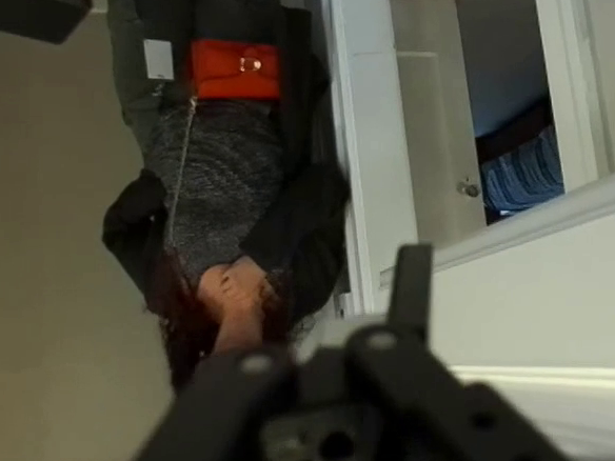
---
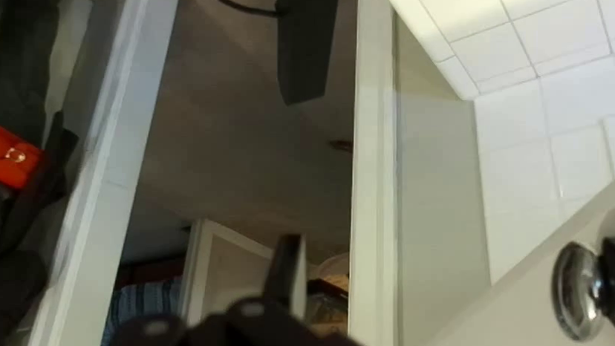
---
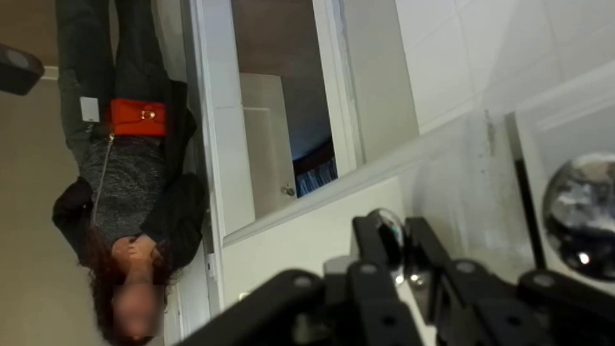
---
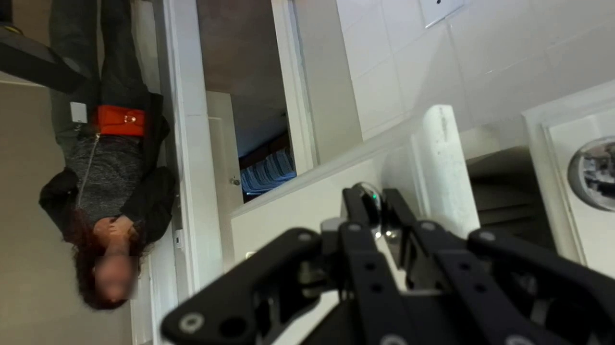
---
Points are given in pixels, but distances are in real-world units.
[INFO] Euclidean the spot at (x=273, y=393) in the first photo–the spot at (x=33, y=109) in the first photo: 314.7 cm
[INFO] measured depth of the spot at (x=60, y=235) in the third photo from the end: 156.2 cm
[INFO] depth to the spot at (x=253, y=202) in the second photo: 384.7 cm
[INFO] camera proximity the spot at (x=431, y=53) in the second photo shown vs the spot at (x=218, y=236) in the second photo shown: the spot at (x=431, y=53) in the second photo shown
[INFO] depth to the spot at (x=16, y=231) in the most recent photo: 232.9 cm
